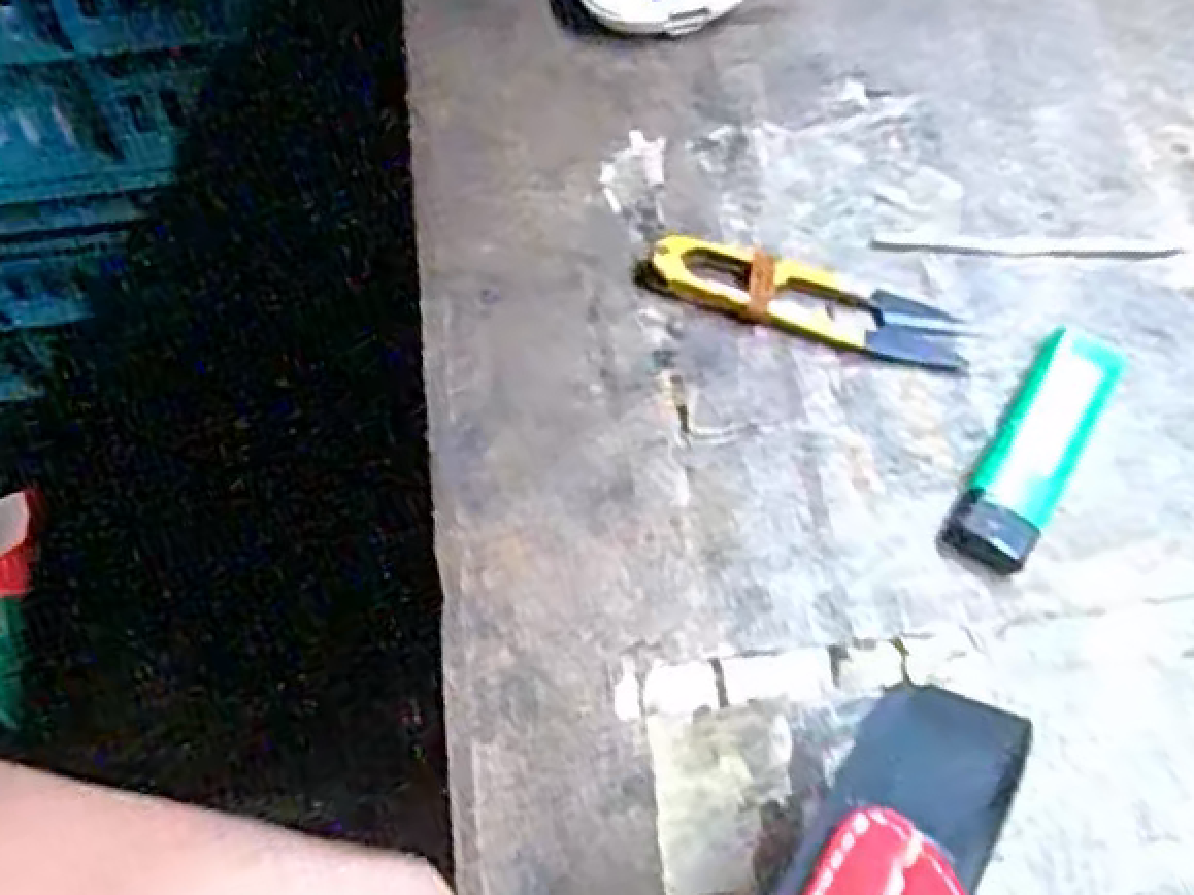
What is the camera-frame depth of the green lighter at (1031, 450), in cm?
36.1
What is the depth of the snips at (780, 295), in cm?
38.0
